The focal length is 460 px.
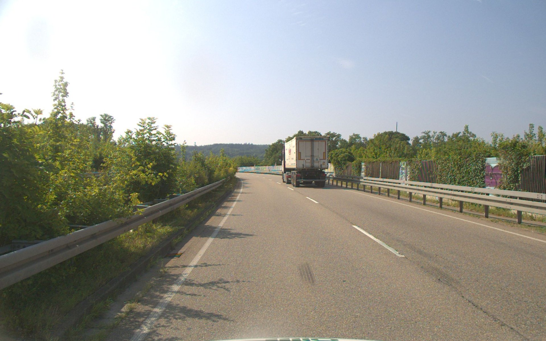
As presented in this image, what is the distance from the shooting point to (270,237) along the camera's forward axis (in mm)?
10242

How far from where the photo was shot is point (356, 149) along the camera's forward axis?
54.8m

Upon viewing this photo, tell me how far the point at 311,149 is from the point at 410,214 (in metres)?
19.8

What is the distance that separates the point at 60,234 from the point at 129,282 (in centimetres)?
110

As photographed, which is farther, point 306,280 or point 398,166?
point 398,166

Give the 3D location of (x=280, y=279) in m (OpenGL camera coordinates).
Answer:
(0.05, -1.49, -6.44)

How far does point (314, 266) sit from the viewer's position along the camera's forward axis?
7.35 metres

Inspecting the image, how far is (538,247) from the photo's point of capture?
906 cm

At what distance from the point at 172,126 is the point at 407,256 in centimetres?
717

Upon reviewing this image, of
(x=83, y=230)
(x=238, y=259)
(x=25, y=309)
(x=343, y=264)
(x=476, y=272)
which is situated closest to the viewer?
(x=25, y=309)

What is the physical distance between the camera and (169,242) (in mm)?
8722

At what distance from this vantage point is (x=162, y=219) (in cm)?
1167

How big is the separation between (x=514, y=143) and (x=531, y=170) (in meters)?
1.57

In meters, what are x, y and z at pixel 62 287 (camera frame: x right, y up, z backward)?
(-2.49, -1.32, -5.33)

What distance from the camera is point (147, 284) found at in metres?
5.99

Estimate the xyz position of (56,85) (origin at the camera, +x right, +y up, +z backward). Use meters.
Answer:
(-3.07, 1.08, -6.37)

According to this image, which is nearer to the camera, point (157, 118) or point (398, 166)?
point (157, 118)

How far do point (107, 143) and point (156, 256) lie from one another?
55.9 m

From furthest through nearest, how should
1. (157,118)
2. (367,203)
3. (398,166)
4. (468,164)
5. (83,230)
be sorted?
(398,166)
(468,164)
(367,203)
(157,118)
(83,230)

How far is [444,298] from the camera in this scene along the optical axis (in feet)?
18.2

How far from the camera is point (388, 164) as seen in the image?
36.6m

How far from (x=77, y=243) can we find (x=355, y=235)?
6.40m

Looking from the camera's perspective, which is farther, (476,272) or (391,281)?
(476,272)
